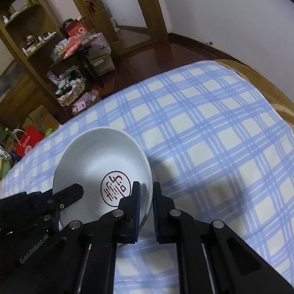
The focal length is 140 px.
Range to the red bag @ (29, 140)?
Approximately 74 cm.

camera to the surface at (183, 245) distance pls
Depth: 5 cm.

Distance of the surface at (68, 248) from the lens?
Close to 4 cm.

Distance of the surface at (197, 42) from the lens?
About 114 cm from the camera.

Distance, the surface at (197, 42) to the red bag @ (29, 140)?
I get 182 cm.

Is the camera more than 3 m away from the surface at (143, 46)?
Nope.

